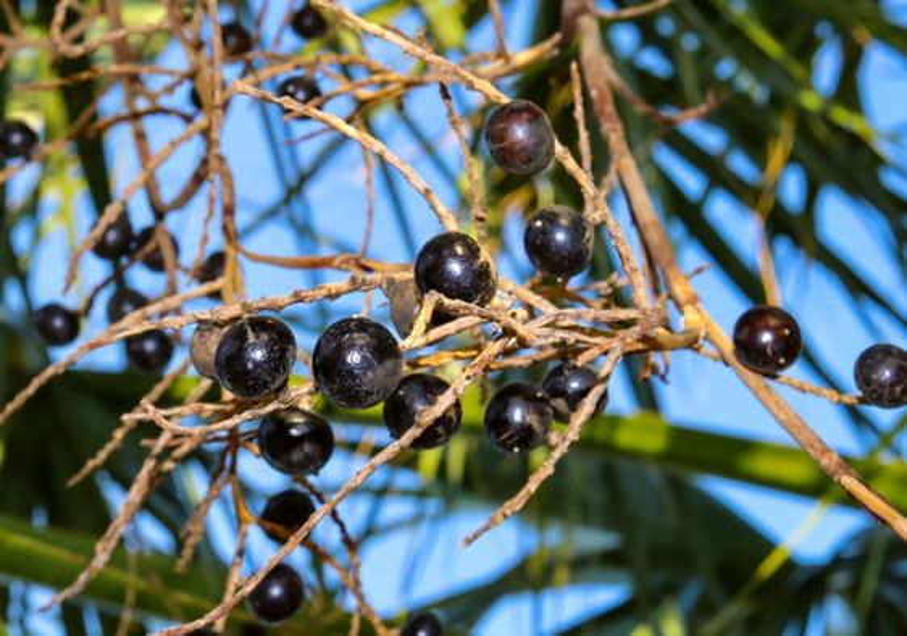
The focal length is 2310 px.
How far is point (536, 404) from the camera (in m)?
0.326
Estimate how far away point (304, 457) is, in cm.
31.6
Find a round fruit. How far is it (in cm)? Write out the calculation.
Pixel: (357, 364)
Edges: (338, 405), (375, 322)
Size in the image = sqrt((375 - 338)^2 + (405 - 322)^2) = 91 px
True size: about 1.1 cm
Depth = focal length * true size / size in the image = 2310 * 1.1 / 91 = 27.9 cm
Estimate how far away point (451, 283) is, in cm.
27.9
